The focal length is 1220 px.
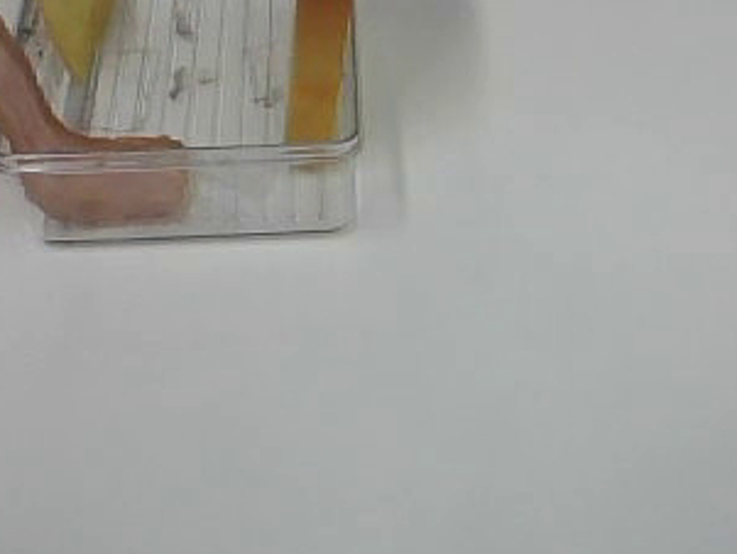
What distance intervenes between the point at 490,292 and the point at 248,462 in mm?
110

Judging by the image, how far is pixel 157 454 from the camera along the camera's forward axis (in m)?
0.403

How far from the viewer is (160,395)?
0.418 metres

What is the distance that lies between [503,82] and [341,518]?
220 millimetres

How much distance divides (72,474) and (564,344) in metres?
0.173

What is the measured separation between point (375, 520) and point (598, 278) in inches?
5.12

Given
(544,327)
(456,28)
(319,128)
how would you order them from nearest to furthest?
(544,327) < (319,128) < (456,28)

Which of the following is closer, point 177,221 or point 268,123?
point 177,221

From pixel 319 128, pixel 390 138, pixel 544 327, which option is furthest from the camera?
pixel 390 138

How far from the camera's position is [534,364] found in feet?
1.391

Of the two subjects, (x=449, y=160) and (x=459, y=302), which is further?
(x=449, y=160)

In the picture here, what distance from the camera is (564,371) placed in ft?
1.382

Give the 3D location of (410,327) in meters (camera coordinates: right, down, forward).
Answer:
(0.015, 0.018, 0.436)

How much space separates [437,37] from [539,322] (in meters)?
0.164

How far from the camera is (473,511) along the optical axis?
0.386 meters

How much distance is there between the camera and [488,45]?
538 millimetres

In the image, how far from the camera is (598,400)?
41.2 cm

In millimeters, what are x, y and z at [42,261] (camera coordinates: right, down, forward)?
(-121, -6, 461)

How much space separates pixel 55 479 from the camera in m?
0.398

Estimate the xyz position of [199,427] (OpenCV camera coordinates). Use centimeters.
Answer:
(-5.7, 5.1, 41.0)

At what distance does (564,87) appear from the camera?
1.703ft

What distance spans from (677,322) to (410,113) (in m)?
0.146

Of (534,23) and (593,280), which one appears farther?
(534,23)
